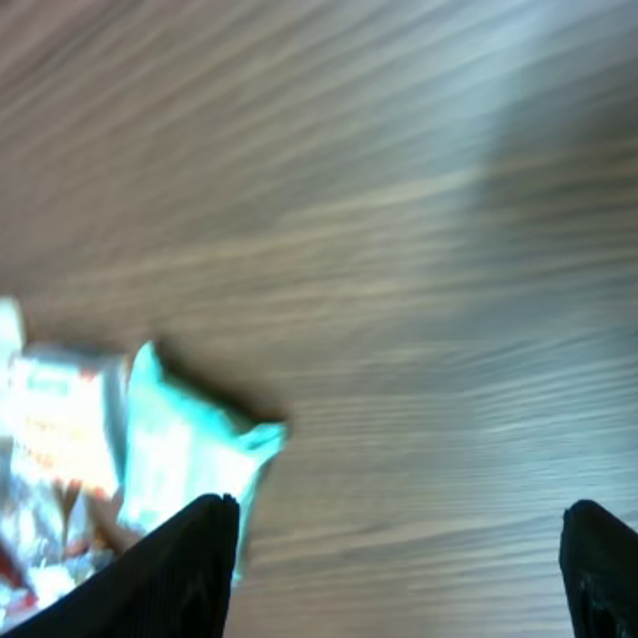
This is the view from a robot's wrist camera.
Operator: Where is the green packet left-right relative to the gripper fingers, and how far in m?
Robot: Laterally, the green packet lies away from the gripper tips by 0.102 m left.
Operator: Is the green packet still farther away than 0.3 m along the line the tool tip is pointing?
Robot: no
